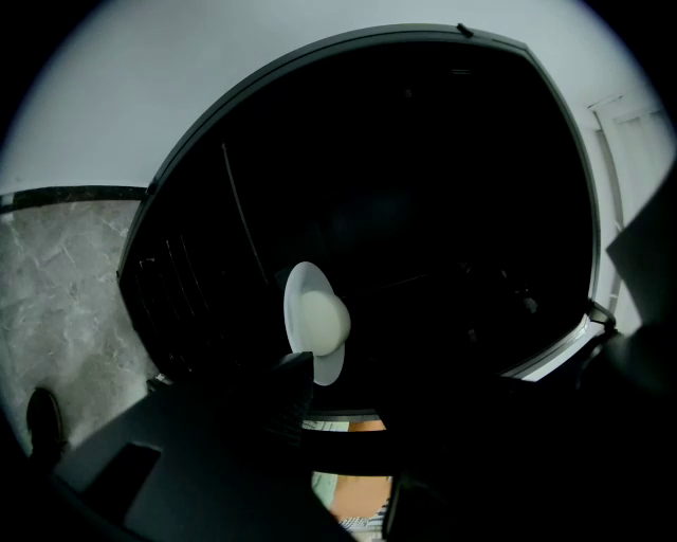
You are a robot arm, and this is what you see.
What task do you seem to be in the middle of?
I seem to be handling a pale, rounded object in or over a dark, open space.
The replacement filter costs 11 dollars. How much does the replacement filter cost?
The replacement filter costs 11 dollars.
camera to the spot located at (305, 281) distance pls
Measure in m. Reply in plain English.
About 0.187 meters.
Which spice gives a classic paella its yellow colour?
Saffron
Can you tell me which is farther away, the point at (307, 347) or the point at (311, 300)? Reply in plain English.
The point at (311, 300) is deeper.
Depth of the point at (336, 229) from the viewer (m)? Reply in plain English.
Around 0.376 meters.
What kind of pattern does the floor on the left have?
Grey marble-like veining
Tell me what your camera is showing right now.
A fisheye view shows a pale, rounded object against a large, very dark area, with a grey floor and a light wall around it.
